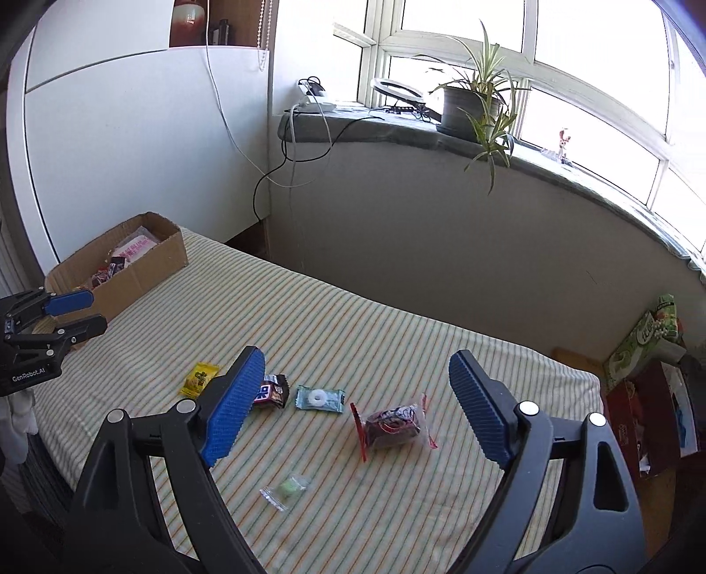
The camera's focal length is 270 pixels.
Which is further off, the green candy located at [287, 489] or the chocolate bar located at [272, 391]?
Answer:
The chocolate bar.
At what distance from the camera does point [398, 78] appear, in centimeters?
Answer:
Approximately 104.6 cm.
Point [307, 420] and point [464, 383]: which is further from the camera?
Answer:
Point [307, 420].
